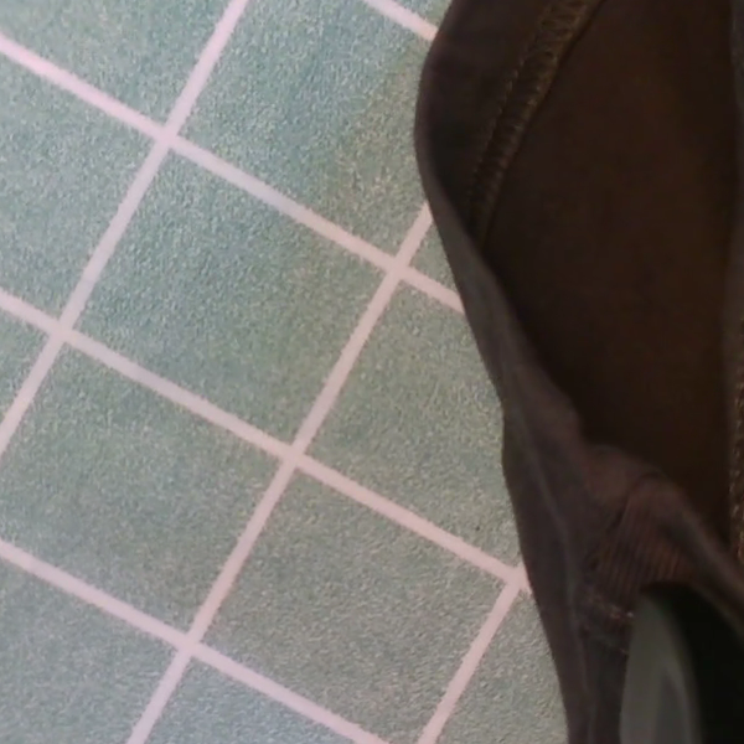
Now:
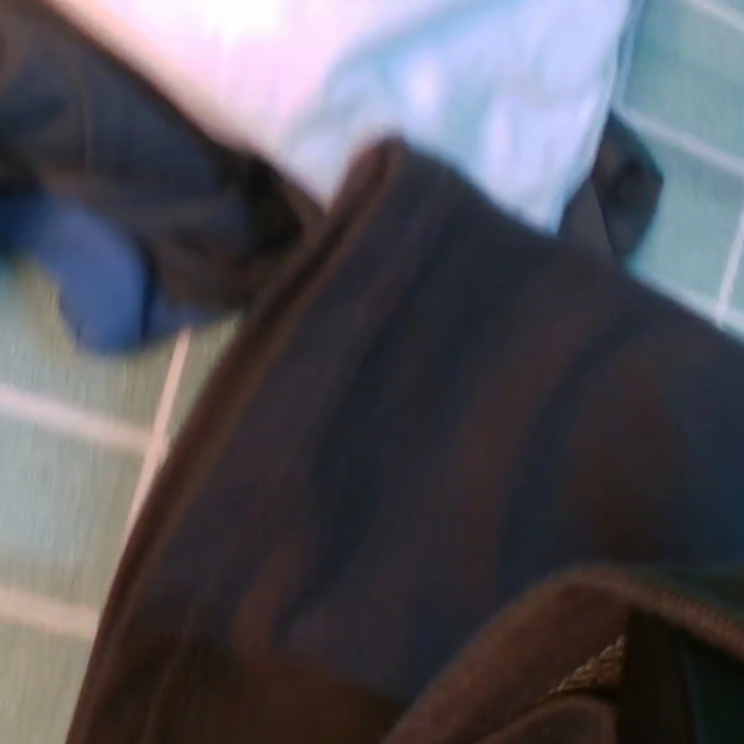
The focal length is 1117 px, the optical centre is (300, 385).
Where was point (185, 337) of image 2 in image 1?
out of view
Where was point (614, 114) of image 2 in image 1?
out of view
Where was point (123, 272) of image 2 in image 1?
out of view
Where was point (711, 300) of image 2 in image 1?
out of view
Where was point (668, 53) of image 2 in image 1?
out of view
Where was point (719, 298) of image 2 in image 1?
out of view
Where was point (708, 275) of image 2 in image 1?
out of view
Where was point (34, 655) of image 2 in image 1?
out of view
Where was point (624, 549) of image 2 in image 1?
out of view
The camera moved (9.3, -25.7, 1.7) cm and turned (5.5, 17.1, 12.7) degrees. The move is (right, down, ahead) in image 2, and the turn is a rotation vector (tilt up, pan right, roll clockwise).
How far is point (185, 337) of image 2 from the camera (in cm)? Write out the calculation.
Match in image 1: out of view, so can't triangulate
Estimated depth ≈ 25.2 cm
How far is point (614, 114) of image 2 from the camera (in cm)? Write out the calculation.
Match in image 1: out of view, so can't triangulate
Estimated depth ≈ 29.1 cm
